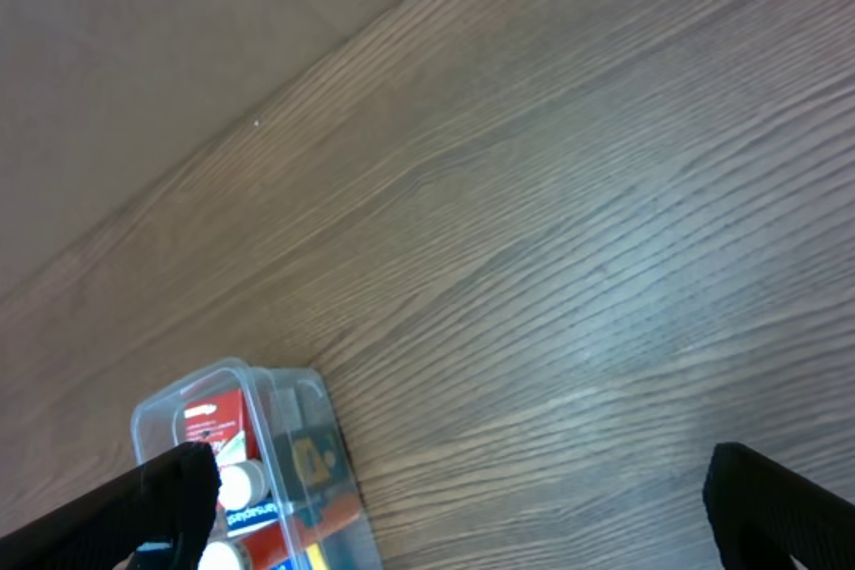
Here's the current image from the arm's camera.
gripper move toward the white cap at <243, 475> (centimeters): left: 16; down: 23; forward: 22
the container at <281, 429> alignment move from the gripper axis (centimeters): left: 13; down: 19
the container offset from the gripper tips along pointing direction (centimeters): 24
